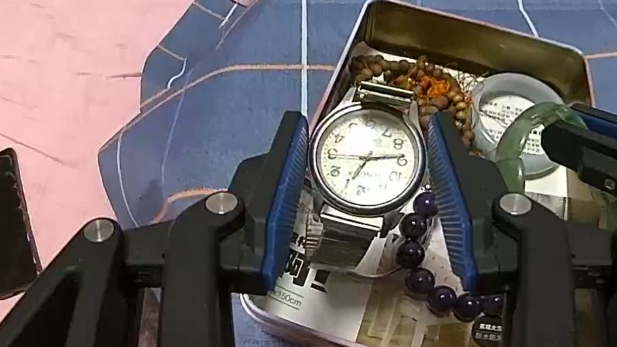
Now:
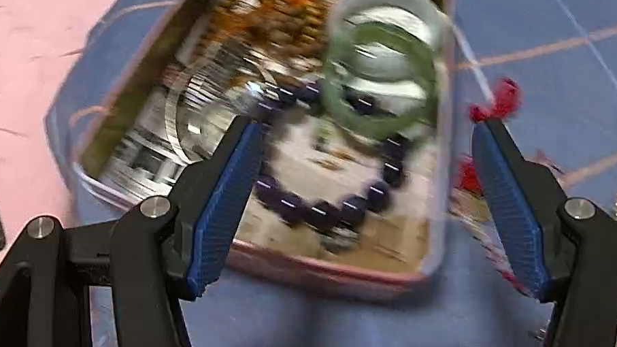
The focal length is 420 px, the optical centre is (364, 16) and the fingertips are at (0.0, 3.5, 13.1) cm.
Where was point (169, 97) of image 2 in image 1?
[310, 189]
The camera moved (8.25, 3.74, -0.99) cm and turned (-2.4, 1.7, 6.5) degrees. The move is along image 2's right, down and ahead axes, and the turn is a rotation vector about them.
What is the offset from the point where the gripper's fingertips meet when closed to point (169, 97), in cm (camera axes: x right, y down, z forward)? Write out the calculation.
Match in image 1: (310, 189)
Lens distortion: too large to triangulate
Depth by eye ≈ 20.9 cm
Right of the camera ≈ -10.6 cm
Down from the camera ≈ 4.4 cm
From the fingertips = (right, down, depth) - fingertips = (-10.6, 4.4, 20.9) - (0.0, 3.5, 13.1) = (-10.6, 0.9, 7.8) cm
If I closed now, would that point be between the fingertips? no
